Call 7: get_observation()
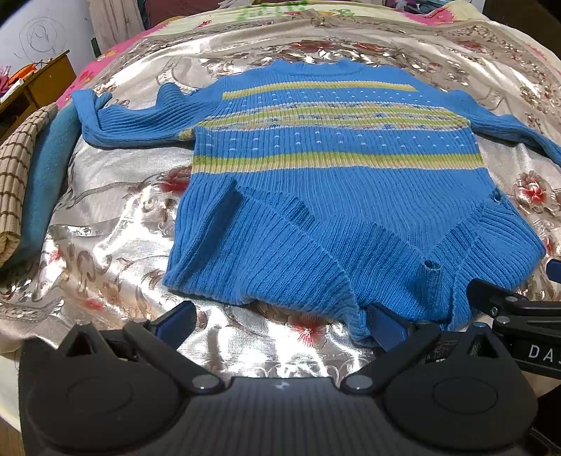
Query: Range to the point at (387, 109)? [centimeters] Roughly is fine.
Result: 28
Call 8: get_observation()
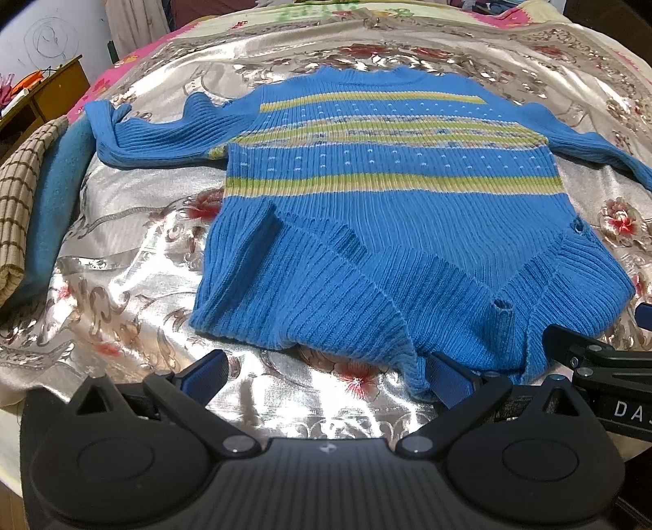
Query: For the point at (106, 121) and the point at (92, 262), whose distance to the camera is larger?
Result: point at (106, 121)
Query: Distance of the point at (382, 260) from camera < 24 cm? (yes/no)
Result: yes
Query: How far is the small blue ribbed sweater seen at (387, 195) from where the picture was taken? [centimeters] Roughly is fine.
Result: 22
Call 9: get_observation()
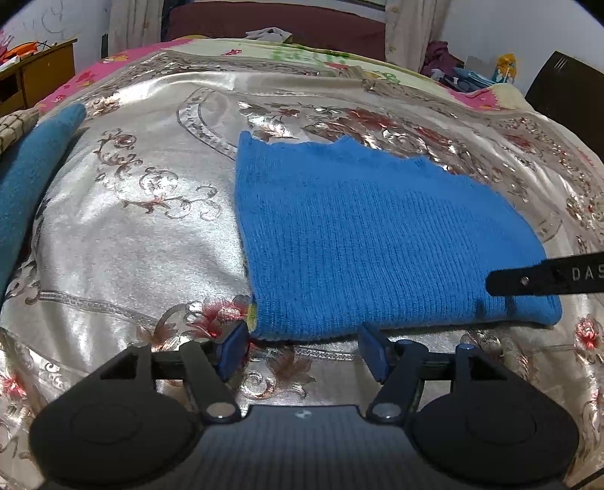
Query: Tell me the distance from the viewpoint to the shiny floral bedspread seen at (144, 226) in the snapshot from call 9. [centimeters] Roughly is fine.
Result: 20
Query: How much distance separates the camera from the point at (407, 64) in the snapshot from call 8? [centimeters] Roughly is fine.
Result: 38
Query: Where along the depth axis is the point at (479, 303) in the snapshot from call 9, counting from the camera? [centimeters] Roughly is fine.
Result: 19
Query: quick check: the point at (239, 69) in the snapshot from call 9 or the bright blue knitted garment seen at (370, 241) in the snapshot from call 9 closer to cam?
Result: bright blue knitted garment seen at (370, 241) in the snapshot from call 9
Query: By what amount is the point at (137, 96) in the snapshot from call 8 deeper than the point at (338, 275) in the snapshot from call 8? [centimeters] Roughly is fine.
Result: 25
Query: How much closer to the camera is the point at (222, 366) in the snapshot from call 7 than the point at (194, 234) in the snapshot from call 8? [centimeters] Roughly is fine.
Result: 5
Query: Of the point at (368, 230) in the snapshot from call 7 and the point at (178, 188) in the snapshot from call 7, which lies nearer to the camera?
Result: point at (368, 230) in the snapshot from call 7
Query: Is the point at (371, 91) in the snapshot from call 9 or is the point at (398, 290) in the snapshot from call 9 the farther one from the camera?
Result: point at (371, 91) in the snapshot from call 9
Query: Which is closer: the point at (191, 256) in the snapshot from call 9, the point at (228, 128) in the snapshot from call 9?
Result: point at (191, 256) in the snapshot from call 9
